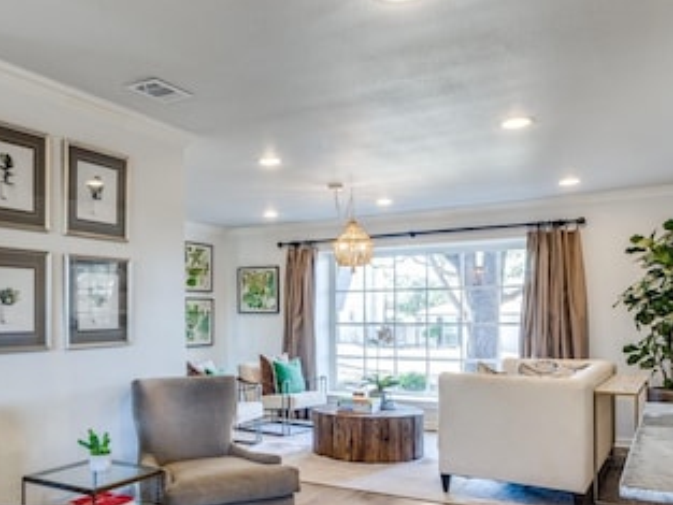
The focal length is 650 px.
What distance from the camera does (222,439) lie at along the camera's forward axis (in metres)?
3.63

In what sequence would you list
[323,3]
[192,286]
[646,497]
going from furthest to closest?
[192,286], [323,3], [646,497]

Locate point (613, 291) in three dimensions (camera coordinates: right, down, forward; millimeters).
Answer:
(2578, 409, 6868)

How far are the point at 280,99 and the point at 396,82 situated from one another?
0.61m

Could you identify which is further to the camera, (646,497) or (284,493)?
(284,493)

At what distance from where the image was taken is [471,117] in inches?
163

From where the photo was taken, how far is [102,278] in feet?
11.1

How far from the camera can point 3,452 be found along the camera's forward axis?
273 centimetres

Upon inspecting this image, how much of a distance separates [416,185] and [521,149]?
1288mm

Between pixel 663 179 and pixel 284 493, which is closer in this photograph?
pixel 284 493

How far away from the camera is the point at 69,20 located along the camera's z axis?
2.51 m

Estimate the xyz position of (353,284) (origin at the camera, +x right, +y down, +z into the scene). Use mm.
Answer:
(166, 425, 8390)

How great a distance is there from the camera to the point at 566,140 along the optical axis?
190 inches

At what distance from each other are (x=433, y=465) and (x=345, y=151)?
9.20 ft

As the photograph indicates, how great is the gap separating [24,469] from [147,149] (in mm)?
1963

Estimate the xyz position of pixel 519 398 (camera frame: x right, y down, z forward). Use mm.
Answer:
(1181, 994, 4597)

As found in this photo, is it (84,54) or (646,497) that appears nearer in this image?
(646,497)

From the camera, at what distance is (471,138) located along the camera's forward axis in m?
4.63

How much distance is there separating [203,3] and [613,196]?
17.7 feet

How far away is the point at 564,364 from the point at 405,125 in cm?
315

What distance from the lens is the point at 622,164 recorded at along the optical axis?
5.66 metres

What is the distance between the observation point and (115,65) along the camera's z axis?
2.97 m

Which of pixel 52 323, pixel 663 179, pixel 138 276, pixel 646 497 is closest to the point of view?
pixel 646 497
